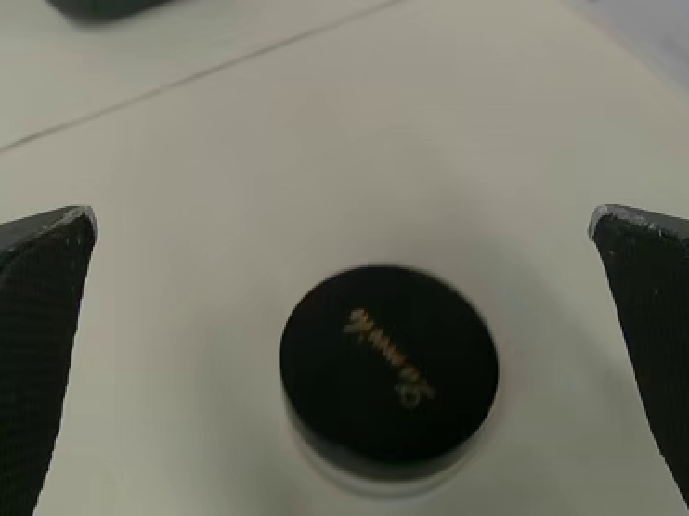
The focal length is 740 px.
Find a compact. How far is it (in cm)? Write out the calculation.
Location: (389, 368)
Edge pixels: (281, 367), (498, 367)
Span in the image = 498 - 281 = 217 px
Physical span ≈ 4.9 cm
Distance from the camera = focal length · physical span / span in the image = 740 · 4.9 / 217 = 16.7 cm
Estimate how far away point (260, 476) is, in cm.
17.0
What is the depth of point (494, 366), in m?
0.166
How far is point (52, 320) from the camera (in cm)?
8.3
